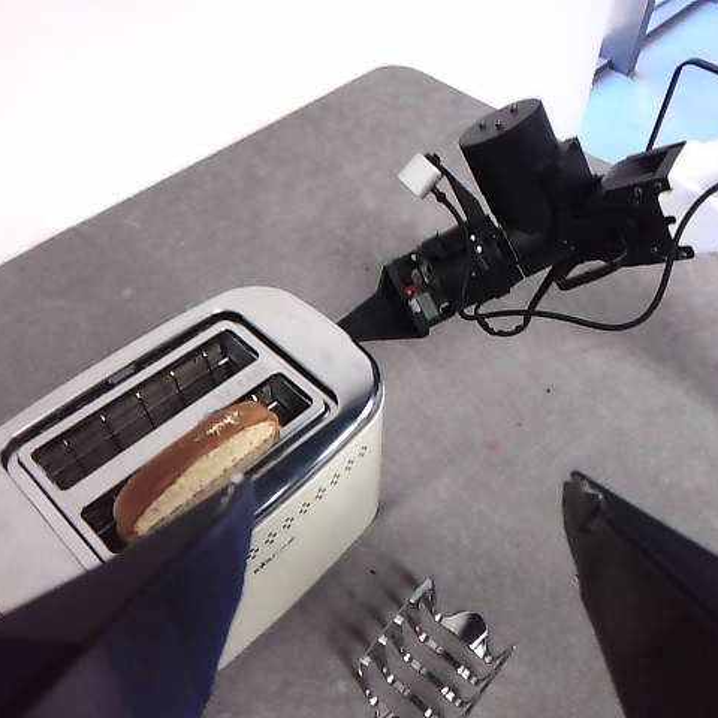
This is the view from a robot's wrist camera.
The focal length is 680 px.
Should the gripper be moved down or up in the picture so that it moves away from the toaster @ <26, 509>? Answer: up
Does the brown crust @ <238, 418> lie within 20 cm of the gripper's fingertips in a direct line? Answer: no
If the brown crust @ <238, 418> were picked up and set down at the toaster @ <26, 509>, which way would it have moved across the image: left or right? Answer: left
